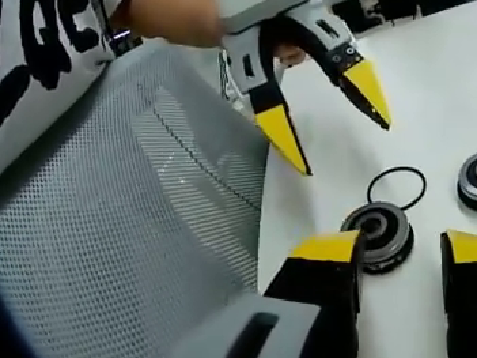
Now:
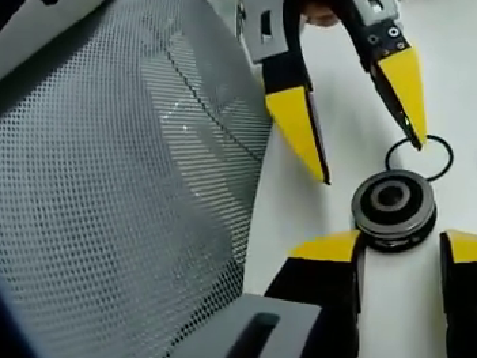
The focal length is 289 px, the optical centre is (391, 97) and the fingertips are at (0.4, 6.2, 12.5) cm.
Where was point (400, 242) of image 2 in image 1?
[384, 262]
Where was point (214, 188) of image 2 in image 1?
[218, 233]
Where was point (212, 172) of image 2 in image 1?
[214, 218]
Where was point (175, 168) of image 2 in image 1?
[180, 218]
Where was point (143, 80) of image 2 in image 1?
[141, 144]
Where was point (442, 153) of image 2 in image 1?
[416, 181]
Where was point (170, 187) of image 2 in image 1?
[178, 235]
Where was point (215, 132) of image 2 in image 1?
[213, 184]
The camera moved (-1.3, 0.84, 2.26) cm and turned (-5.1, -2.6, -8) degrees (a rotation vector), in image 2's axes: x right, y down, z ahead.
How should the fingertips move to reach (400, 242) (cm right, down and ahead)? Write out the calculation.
In image 1: (384, 262)
Lens distortion: too large to triangulate
Depth ≈ 12.1 cm
Right of the camera ≈ 0.4 cm
Down from the camera ≈ 6.6 cm
Offset = (right, down, depth) − fingertips = (0.4, 6.6, 12.1) − (0.4, 6.2, 12.5) = (0.0, 0.4, -0.4) cm
Would closing now pinch that exact spot? yes
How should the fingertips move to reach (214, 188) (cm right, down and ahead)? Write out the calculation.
In image 1: (218, 233)
Lens distortion: too large to triangulate
Depth ≈ 18.3 cm
Right of the camera ≈ -13.6 cm
Down from the camera ≈ 7.0 cm
Offset = (right, down, depth) − fingertips = (-13.6, 7.0, 18.3) − (0.4, 6.2, 12.5) = (-14.0, 0.8, 5.8) cm
Would closing now pinch that exact spot? no
